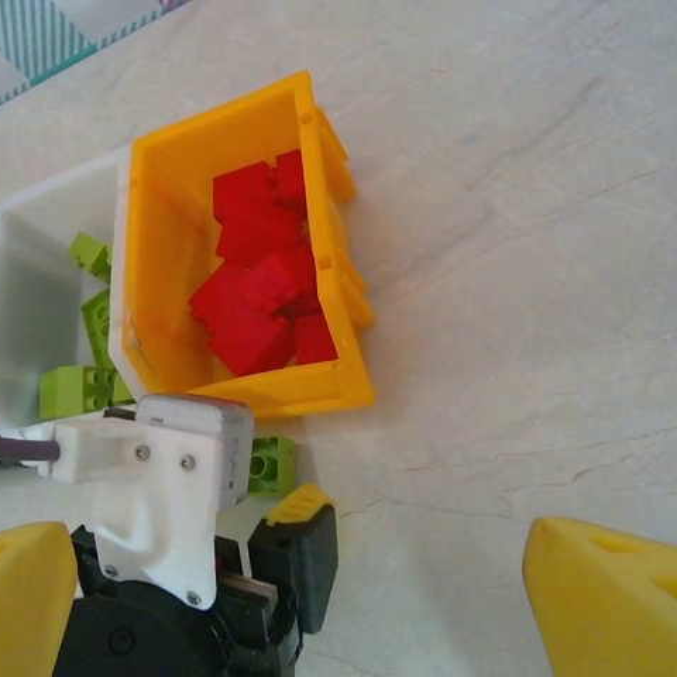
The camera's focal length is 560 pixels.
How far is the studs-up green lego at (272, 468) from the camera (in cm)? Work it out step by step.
Actual size: about 3.1 cm
Edges: (272, 437), (272, 495)
Size in the image = 495 - 437 = 58 px
Depth = focal length * actual size / size in the image = 560 * 3.1 / 58 = 29.9 cm
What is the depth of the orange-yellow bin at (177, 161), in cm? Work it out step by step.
Actual size: about 18.0 cm
Edges: (215, 109), (260, 416)
Size in the image = sqrt((260 - 215)^2 + (416 - 109)^2) = 310 px
Depth = focal length * actual size / size in the image = 560 * 18.0 / 310 = 32.5 cm
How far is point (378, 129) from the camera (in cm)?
36.7
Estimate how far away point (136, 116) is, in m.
0.481
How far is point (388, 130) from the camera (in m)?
0.363
